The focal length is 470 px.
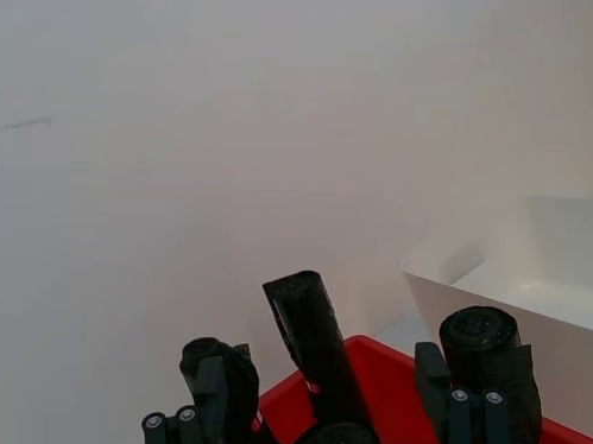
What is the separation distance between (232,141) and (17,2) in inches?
8.22

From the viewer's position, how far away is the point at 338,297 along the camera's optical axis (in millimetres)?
546

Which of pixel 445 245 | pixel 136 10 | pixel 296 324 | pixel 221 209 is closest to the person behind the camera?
pixel 296 324

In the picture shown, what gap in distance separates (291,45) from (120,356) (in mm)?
349

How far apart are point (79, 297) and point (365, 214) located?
0.313 m

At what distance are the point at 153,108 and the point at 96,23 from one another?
0.274 ft

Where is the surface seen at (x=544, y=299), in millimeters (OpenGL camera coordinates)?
(281, -88, -527)

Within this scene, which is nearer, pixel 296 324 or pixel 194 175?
pixel 296 324

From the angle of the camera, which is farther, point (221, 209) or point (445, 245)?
point (445, 245)

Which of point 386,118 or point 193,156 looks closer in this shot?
point 193,156

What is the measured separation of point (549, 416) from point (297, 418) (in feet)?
0.683

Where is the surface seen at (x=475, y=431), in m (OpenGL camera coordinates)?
(0.056, -0.066, -0.147)

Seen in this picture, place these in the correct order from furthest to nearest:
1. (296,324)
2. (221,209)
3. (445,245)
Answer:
1. (445,245)
2. (221,209)
3. (296,324)

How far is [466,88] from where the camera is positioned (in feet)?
1.939

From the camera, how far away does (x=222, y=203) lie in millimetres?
467

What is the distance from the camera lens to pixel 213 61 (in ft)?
1.457

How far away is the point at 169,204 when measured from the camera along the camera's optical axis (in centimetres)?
44.3

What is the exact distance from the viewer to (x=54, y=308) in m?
0.409

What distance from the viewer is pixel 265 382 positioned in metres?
0.517

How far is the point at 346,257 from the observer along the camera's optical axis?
544mm

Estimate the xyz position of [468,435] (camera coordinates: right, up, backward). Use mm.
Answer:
(53, -66, -144)

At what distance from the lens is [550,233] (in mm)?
516

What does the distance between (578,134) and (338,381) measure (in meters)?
0.569
